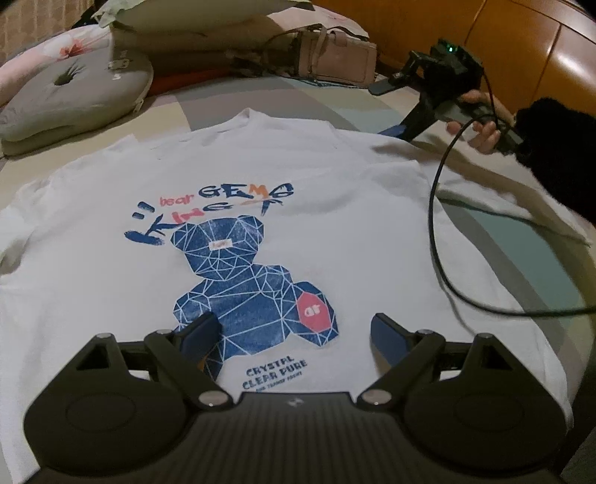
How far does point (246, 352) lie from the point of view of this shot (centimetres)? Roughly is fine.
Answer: 14
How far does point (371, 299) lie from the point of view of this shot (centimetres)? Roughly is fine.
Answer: 18
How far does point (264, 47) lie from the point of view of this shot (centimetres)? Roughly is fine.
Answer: 58
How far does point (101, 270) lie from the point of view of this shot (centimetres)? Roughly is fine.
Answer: 16
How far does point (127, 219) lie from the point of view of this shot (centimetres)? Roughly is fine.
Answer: 20
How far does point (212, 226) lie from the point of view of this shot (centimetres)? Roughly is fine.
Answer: 20
